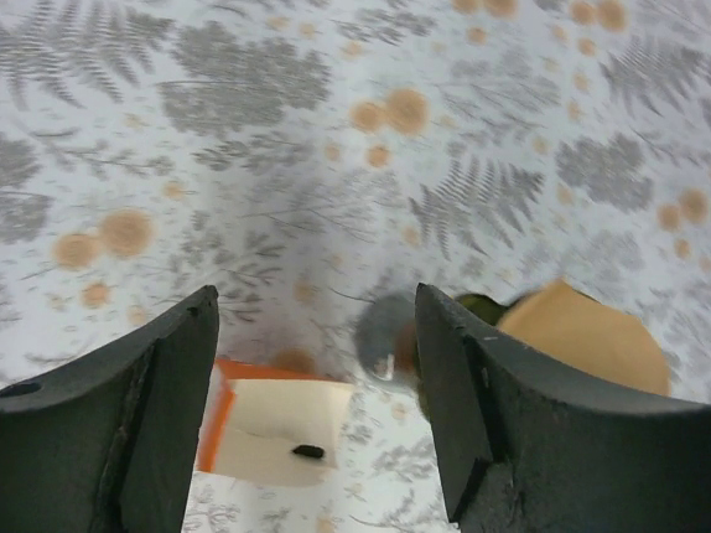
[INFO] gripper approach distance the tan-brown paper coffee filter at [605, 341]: 3.1 centimetres
